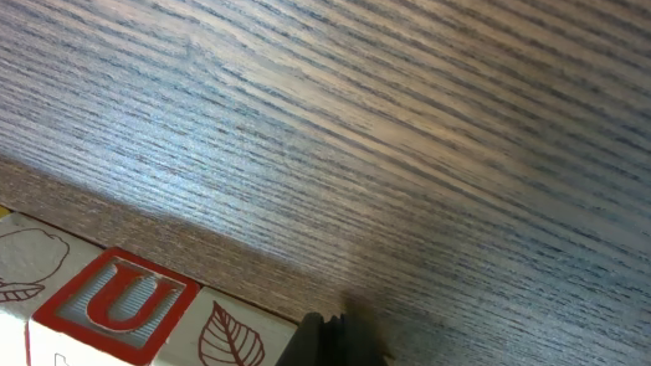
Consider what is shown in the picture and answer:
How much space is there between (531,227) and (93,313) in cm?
10.5

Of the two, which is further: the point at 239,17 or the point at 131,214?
the point at 131,214

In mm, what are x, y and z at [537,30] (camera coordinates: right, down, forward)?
(38, -28, 72)

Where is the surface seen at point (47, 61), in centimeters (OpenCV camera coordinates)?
(-6.5, -2.9, 9.6)

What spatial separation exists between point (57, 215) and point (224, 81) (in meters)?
0.07

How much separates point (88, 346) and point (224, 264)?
1.43 inches

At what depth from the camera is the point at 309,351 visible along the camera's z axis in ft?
0.23

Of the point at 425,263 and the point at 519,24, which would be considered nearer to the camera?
the point at 519,24

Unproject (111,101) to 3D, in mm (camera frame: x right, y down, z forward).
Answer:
(-51, -19, 97)

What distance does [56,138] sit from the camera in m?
0.11

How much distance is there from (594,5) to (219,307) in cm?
10.9

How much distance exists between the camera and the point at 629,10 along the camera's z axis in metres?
0.07

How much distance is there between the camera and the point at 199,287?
0.379 feet

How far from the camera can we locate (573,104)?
76mm

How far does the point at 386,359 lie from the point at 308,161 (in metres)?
0.06

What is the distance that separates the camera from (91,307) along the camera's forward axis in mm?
99

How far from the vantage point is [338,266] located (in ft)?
0.34

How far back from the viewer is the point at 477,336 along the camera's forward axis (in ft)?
0.34

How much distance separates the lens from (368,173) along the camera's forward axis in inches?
3.60

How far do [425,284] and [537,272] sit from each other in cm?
2.6

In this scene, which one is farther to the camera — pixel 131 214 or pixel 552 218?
pixel 131 214
